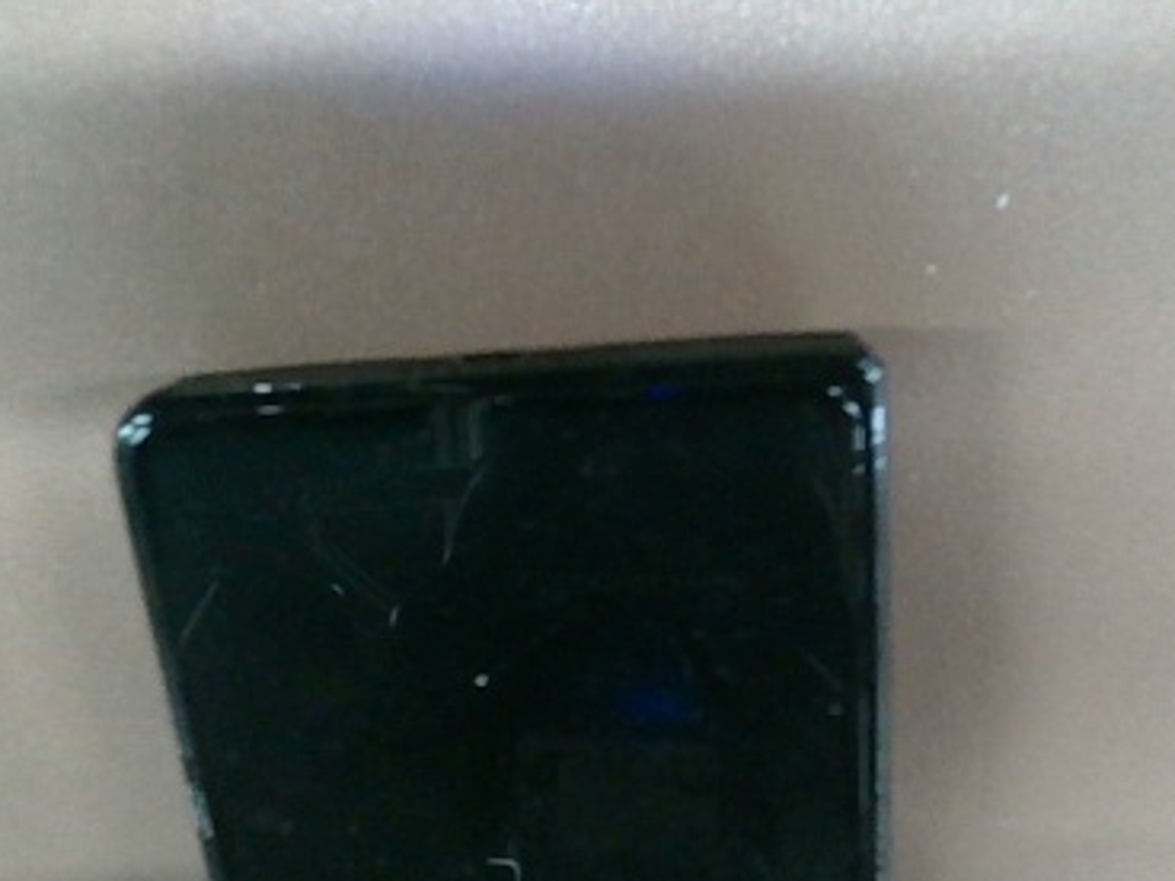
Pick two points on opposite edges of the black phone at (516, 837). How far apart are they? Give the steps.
True size ~ 7.0 cm
Edge pixels: (205, 842), (878, 832)
Size in pixels = sqrt((878 - 205)**2 + (842 - 832)**2) = 673 px
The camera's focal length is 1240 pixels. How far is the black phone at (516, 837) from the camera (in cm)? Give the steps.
Depth = focal length * true size / size in pixels = 1240 * 7.0 / 673 = 12.9 cm
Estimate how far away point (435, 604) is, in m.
0.118
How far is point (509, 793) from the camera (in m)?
0.124
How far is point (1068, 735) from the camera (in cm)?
13.8
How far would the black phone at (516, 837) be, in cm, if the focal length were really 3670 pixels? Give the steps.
Depth = focal length * true size / size in pixels = 3670 * 7.0 / 673 = 38.2 cm
